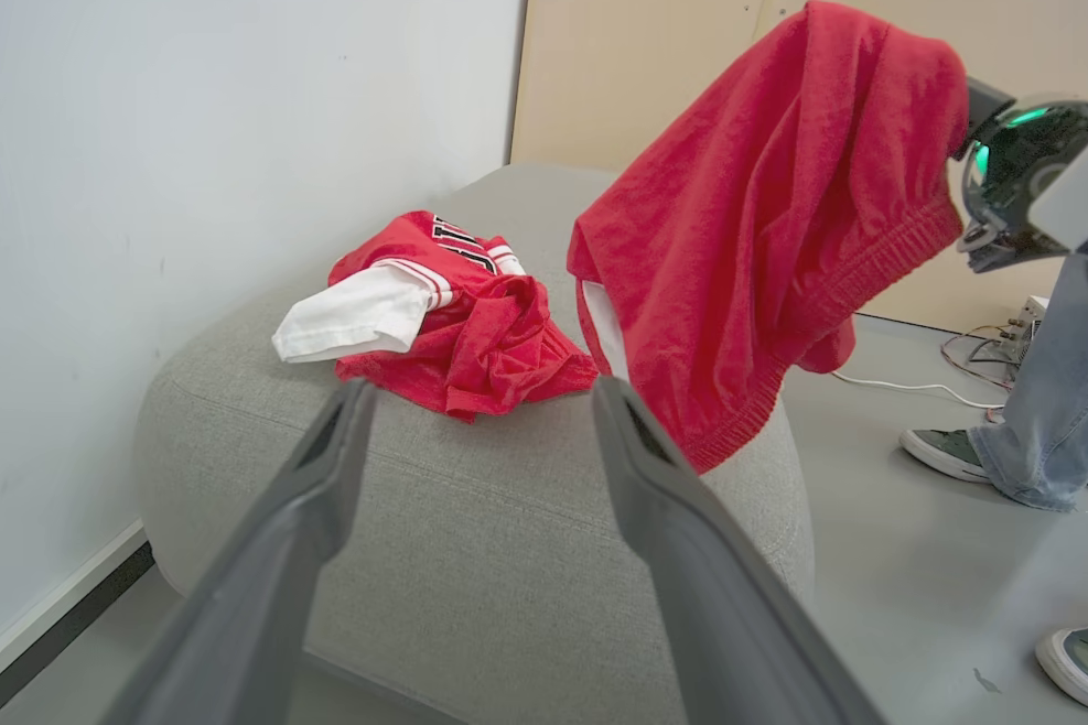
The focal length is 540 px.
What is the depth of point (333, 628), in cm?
43.3
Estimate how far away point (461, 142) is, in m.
1.264
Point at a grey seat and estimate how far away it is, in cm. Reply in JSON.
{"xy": [485, 613], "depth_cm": 36.4}
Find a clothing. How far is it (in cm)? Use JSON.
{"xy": [779, 205], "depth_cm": 21.1}
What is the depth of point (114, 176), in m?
0.495
